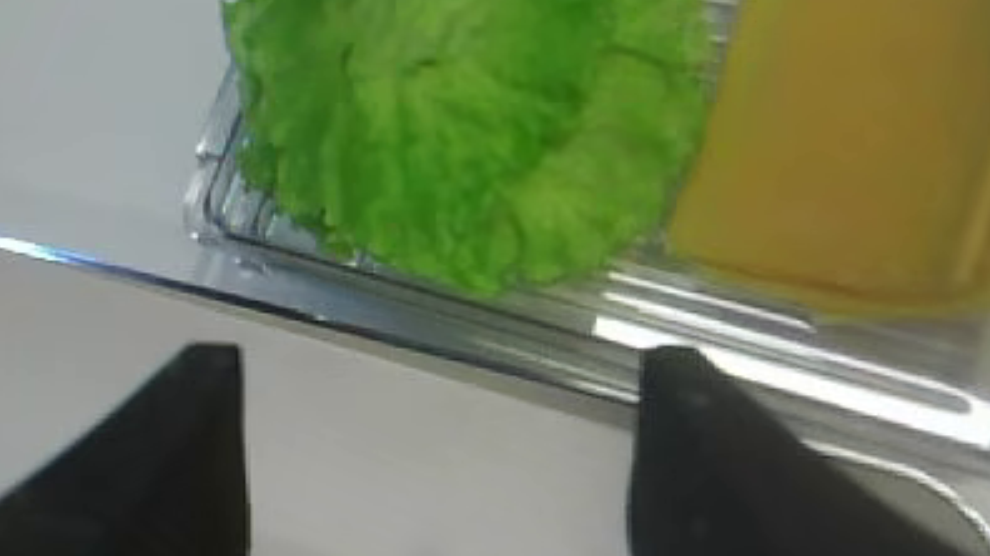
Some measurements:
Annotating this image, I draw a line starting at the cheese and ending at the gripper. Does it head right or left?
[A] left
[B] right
[A] left
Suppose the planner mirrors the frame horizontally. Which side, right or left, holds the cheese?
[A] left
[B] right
[A] left
